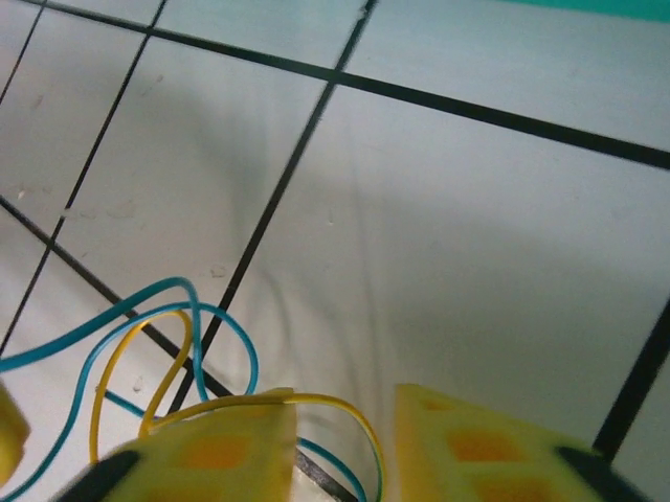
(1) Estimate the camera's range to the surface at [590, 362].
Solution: 8.3 cm
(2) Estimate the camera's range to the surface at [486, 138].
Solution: 10.1 cm
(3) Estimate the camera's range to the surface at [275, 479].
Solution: 6.8 cm
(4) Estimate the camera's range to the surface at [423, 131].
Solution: 10.9 cm
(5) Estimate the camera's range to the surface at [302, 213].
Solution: 12.1 cm
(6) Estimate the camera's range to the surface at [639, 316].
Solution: 8.1 cm
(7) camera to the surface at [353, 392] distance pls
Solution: 10.5 cm
